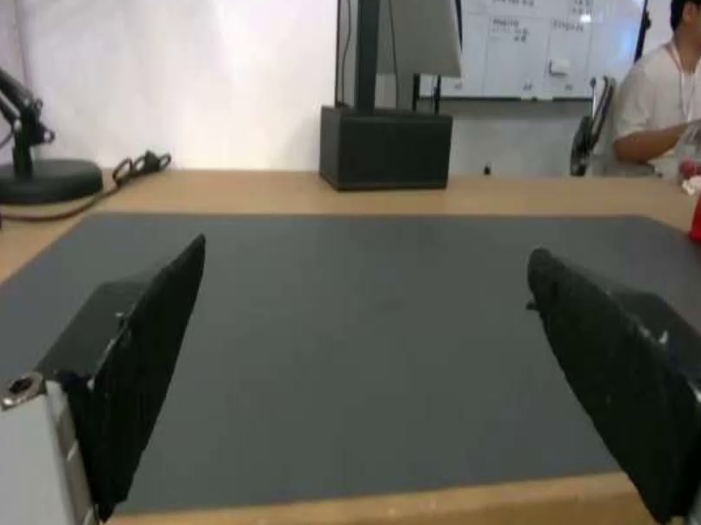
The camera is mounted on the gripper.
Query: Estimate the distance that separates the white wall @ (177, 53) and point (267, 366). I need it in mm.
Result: ~633 mm.
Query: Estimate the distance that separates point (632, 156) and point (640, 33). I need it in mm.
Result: ~1655 mm.
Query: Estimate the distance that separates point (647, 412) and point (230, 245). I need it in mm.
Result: ~407 mm.
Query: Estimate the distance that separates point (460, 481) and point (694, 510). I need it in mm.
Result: ~138 mm.
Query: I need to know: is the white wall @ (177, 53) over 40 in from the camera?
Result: No.
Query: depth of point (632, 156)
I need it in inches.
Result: ~76.3 in.
